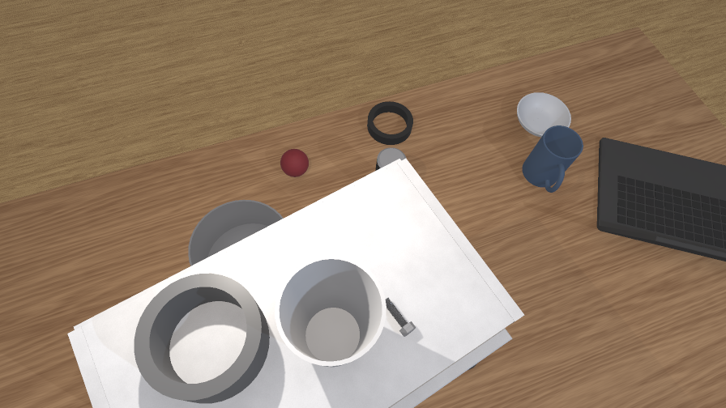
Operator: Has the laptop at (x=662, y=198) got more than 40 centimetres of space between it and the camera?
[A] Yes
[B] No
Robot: A
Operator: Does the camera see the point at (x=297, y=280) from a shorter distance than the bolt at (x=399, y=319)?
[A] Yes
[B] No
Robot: A
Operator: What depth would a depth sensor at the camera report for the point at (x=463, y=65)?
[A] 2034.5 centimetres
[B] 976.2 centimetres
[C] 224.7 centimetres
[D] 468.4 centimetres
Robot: C
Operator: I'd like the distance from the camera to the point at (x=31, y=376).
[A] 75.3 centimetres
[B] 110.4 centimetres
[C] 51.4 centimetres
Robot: A
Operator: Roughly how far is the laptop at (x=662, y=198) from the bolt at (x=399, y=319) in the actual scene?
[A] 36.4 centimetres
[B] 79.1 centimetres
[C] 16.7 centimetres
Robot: B
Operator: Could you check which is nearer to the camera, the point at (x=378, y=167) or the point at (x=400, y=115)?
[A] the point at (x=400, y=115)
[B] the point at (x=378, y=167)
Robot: B
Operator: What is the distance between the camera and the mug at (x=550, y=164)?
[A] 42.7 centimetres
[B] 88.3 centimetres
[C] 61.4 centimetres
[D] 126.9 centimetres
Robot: B
